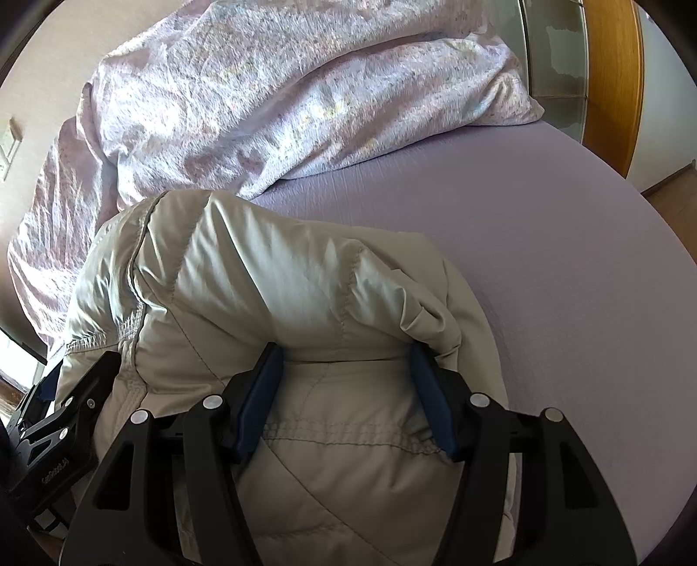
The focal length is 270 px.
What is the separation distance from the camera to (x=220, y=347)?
11.5 centimetres

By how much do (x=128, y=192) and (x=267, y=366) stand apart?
331mm

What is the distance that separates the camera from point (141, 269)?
10.4 cm

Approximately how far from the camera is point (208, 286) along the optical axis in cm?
10.8

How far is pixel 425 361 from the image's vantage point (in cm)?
9.6

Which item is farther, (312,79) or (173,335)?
(312,79)

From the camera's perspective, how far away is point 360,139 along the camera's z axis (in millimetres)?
245

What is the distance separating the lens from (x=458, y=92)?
0.678ft

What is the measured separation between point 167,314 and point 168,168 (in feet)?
0.786

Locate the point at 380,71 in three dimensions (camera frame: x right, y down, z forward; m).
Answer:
(0.034, -0.213, 0.202)

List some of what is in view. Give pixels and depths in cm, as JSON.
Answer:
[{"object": "jacket", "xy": [305, 290], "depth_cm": 10.5}]

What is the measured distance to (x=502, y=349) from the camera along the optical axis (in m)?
0.112

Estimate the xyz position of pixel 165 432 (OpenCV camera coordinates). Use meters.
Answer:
(-0.058, 0.047, 0.061)

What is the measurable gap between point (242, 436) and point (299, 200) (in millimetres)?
230

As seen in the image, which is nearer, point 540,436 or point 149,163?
point 540,436

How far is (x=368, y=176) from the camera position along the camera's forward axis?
245mm

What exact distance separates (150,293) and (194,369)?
4.4 centimetres

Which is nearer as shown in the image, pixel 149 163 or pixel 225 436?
pixel 225 436
